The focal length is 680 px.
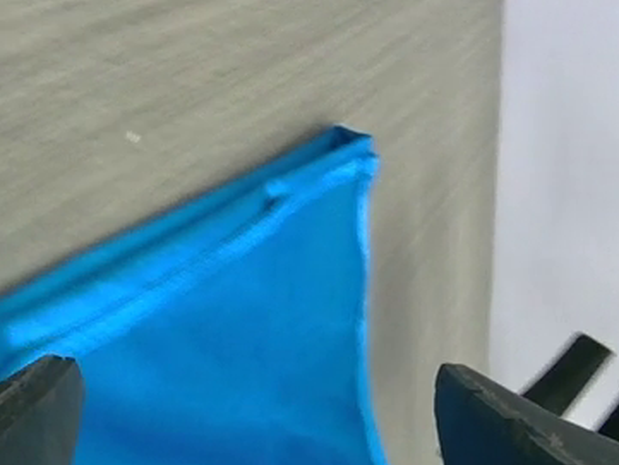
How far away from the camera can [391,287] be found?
1.338 feet

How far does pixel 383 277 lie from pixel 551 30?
295 mm

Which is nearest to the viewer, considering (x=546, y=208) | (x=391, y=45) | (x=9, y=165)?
(x=9, y=165)

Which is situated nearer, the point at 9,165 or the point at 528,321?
the point at 9,165

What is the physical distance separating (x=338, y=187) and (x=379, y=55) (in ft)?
0.28

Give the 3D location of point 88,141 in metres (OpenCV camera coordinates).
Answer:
(-0.060, -0.025, 0.181)

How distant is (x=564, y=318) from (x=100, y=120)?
0.60 m

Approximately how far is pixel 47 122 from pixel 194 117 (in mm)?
61

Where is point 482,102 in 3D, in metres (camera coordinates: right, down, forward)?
(0.128, -0.096, 0.518)

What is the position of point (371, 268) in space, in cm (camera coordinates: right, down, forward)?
(3.4, 2.0, 37.6)

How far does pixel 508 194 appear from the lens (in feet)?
2.12

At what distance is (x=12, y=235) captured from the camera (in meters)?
0.16

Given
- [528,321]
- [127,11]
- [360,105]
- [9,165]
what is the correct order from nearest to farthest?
[9,165]
[127,11]
[360,105]
[528,321]

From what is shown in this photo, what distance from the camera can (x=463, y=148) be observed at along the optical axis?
0.50 metres

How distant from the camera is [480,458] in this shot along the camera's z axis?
115mm

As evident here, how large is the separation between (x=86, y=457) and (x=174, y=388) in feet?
0.14

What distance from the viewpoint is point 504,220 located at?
0.66 meters

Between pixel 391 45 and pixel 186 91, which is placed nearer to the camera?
pixel 186 91

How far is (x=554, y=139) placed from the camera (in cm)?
60.2

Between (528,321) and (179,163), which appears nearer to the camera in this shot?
(179,163)

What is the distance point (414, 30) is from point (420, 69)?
0.03 meters

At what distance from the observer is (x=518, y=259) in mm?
674

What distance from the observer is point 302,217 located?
28.0 cm
